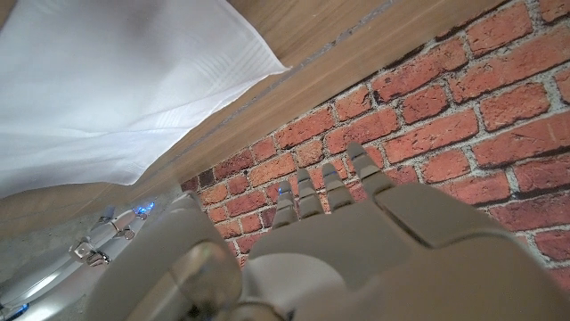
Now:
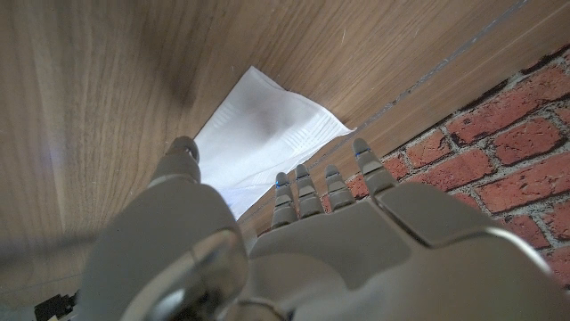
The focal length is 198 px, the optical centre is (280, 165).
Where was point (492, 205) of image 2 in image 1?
[391, 157]
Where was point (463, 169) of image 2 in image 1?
[377, 125]
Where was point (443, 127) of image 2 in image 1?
[368, 84]
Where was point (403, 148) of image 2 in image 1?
[333, 100]
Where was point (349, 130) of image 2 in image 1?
[284, 68]
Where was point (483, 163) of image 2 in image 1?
[392, 121]
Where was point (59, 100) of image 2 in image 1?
out of view
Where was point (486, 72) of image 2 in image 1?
[414, 30]
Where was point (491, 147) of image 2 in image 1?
[400, 107]
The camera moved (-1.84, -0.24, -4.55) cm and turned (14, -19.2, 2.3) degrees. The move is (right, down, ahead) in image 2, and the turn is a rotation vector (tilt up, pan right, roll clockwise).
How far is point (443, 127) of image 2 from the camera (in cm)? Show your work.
In image 1: (368, 84)
Lens distortion: small, but non-square pixels can throw off triangulation
Estimated depth: about 47.0 cm
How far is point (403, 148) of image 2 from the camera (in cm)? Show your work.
In image 1: (333, 100)
Lens distortion: small
Without the rotation = (333, 100) rotated by (-14, 19.2, -2.3) degrees = (407, 141)
Shift in y = 141 - 148 = -7 px, too small to triangulate
Estimated depth: about 52.6 cm
